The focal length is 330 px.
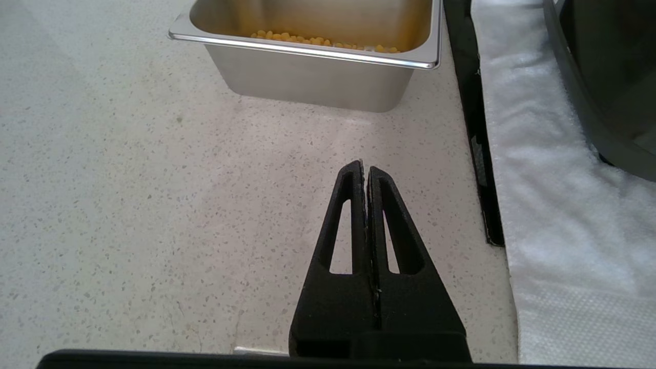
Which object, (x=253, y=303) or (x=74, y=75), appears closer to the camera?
(x=253, y=303)

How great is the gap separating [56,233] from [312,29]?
0.354 m

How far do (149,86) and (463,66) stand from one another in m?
0.372

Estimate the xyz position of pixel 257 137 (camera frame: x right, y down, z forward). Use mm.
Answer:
(-74, -55, 343)

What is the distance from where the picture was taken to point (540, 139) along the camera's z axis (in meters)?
0.327

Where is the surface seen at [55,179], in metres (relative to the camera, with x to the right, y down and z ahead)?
(-0.269, -0.011, 0.320)

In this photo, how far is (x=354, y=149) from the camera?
0.333 meters

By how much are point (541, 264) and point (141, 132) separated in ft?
1.304

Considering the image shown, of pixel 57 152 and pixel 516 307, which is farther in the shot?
pixel 57 152

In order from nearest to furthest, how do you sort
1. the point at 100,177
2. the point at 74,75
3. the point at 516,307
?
the point at 516,307 < the point at 100,177 < the point at 74,75

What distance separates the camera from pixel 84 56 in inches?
16.42

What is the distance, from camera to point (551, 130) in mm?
331

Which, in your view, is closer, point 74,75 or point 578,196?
point 578,196

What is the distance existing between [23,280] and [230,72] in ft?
0.849

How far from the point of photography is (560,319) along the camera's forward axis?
0.796ft

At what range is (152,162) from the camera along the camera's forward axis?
0.327 m

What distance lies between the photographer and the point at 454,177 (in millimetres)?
312

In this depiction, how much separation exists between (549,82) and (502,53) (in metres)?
0.065

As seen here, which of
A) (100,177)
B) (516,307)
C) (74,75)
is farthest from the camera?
(74,75)

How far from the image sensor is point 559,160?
314 millimetres

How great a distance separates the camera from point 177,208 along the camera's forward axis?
299 mm

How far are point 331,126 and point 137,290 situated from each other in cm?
23.1

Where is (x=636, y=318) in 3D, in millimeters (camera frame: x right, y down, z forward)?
(225, 93, 241)
